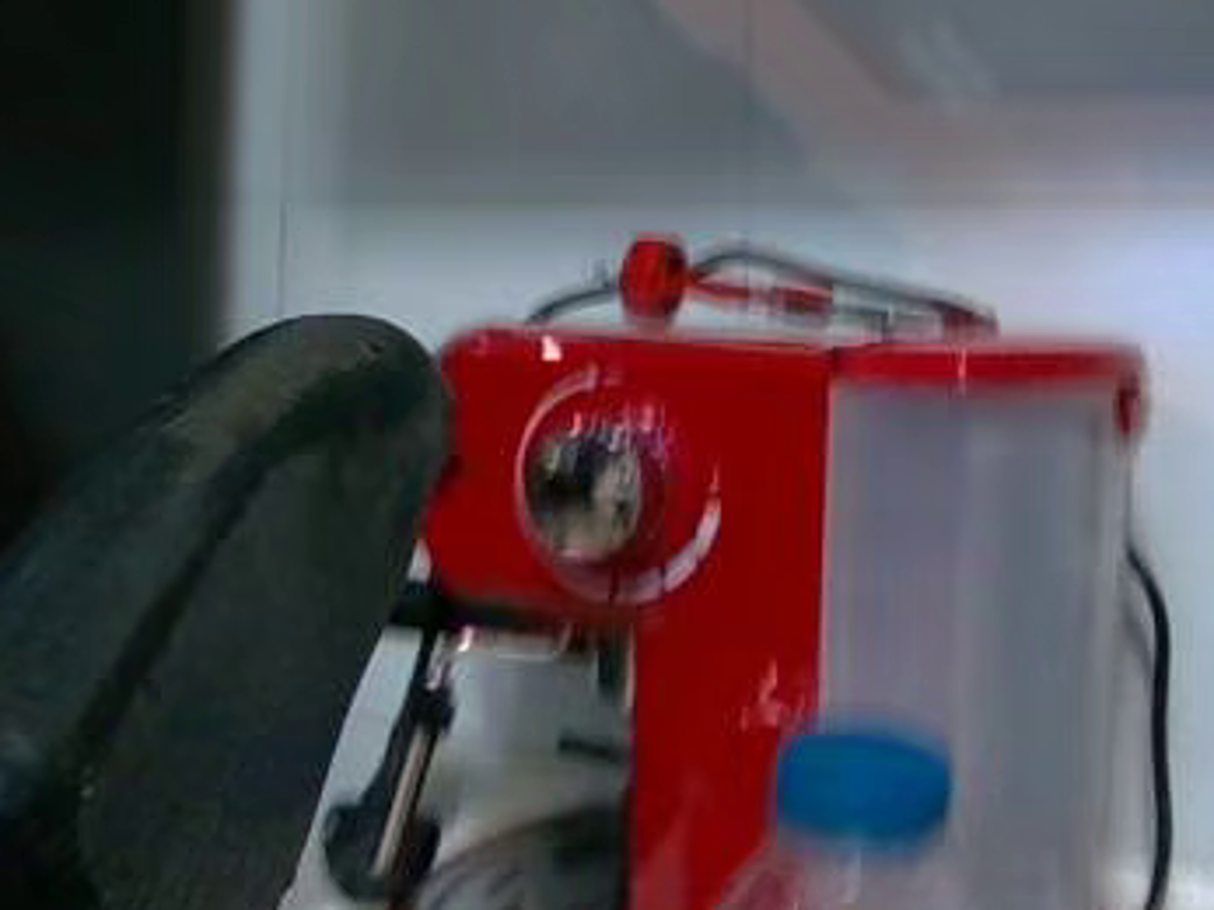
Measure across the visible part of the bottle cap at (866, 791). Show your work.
True size ≈ 2.9 cm
Edges: (774, 791), (949, 791)
Size in pixels = 949 - 774 = 175 px
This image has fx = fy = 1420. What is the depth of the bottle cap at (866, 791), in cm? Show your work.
Depth = focal length × true size / size in pixels = 1420 × 2.9 / 175 = 23.5 cm
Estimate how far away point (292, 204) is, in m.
0.772
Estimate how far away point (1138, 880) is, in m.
0.591
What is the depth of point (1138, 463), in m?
0.587
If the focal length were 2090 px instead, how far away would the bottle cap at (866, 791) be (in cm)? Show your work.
Depth = focal length × true size / size in pixels = 2090 × 2.9 / 175 = 34.6 cm
